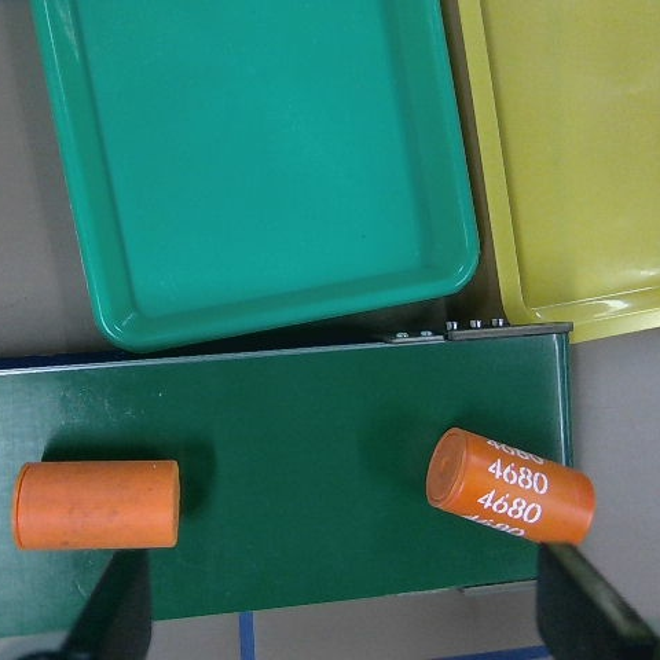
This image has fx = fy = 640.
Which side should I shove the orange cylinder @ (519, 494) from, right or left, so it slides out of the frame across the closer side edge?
Left
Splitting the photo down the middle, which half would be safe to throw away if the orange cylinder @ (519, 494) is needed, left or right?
Left
